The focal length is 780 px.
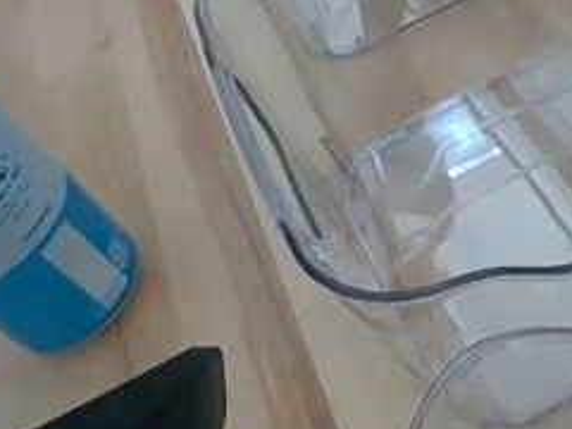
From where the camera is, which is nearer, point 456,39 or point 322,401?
point 322,401

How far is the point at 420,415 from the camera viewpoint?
0.26 meters

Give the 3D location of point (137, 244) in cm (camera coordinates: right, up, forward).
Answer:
(-6.6, -1.4, 36.7)

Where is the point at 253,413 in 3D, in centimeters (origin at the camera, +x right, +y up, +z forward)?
(-1.1, -7.4, 28.8)

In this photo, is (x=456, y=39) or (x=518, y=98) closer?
(x=518, y=98)

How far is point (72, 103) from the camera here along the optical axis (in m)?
0.46

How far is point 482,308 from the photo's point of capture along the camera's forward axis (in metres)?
0.27

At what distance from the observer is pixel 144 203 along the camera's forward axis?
38.2 centimetres

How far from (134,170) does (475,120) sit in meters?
0.17

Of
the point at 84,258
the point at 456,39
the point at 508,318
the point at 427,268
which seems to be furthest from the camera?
the point at 456,39

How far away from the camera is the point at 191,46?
1.461 ft

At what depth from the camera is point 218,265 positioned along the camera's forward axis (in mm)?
338

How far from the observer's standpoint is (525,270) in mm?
273

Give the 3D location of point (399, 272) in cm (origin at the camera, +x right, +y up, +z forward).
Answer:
(4.5, -2.3, 29.8)

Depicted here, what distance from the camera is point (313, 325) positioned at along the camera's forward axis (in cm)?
30.0

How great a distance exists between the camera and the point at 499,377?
256 millimetres

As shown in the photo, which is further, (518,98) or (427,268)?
(518,98)

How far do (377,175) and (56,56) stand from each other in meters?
0.25

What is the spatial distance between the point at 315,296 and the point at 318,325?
0.044 ft

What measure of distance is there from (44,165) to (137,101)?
5.31 inches

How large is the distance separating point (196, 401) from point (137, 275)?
0.26 m

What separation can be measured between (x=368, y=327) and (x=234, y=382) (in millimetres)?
56

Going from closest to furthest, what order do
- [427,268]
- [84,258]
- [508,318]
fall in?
[508,318]
[427,268]
[84,258]
